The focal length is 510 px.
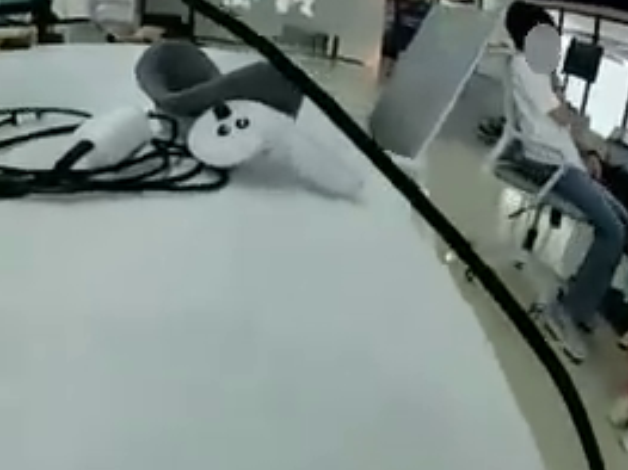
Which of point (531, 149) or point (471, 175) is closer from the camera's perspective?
point (531, 149)

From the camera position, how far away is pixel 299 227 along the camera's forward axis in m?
0.324

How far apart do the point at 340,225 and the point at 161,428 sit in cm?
21.3

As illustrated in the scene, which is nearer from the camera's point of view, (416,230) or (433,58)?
(416,230)

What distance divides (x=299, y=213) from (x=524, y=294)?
2.262 meters

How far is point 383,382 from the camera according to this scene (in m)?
0.203

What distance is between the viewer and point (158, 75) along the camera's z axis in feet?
1.519

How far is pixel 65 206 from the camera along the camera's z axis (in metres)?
0.288

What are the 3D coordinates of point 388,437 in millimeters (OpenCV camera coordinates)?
(31, 71, 175)

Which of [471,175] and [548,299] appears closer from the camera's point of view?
[548,299]

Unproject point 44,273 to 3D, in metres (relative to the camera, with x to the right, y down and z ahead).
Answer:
(-0.127, 0.015, 0.216)

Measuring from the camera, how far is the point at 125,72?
810 millimetres

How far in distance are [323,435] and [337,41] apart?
627.9cm

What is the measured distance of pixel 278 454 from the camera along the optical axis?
15.5 centimetres

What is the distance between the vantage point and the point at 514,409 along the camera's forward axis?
0.211 meters

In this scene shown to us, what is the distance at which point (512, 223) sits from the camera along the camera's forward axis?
10.509 ft

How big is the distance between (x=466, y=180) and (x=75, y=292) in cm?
389.8

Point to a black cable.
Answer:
(25, 158)
